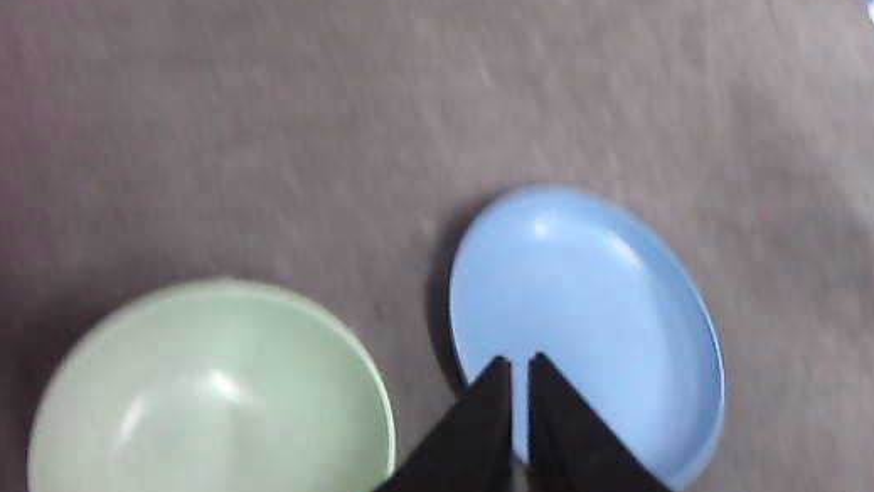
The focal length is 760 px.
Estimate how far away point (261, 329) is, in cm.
35.5
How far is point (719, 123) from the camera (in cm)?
70.8
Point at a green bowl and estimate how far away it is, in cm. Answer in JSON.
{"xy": [214, 425], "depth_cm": 35.6}
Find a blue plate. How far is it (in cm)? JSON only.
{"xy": [563, 277], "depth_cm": 50.5}
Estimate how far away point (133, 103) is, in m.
0.42
